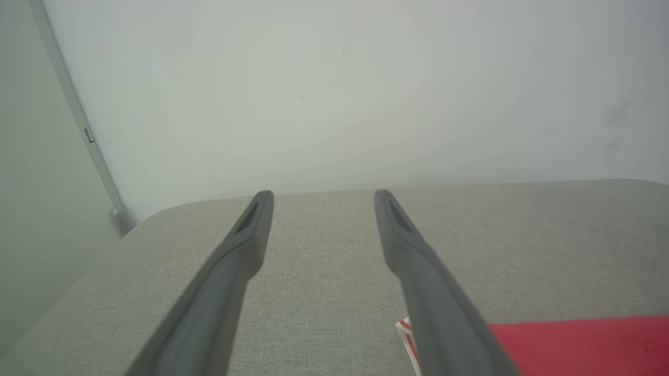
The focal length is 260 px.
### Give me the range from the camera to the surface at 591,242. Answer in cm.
32.7 cm

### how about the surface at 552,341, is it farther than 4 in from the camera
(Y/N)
Y

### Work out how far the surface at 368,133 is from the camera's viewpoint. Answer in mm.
654 mm

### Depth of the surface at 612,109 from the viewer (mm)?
646 mm

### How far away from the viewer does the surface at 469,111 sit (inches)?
25.1 in

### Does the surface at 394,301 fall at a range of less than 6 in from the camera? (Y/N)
N

